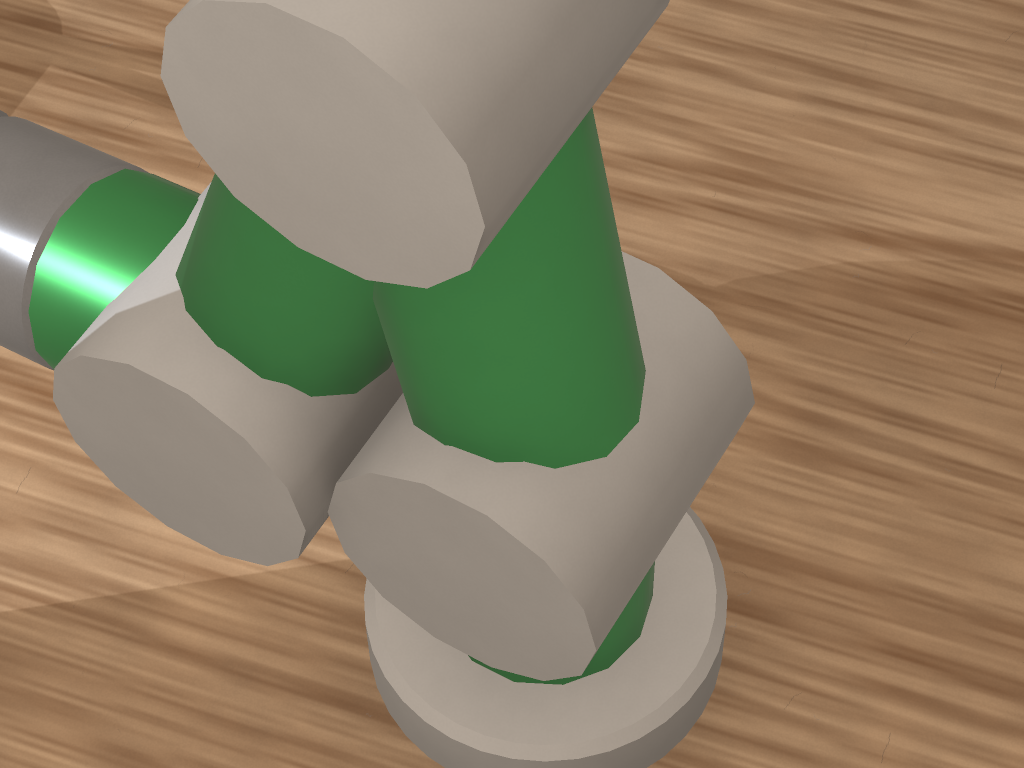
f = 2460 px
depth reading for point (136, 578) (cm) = 89.6
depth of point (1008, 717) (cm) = 85.9
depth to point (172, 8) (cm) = 105.6
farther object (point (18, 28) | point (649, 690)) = point (18, 28)
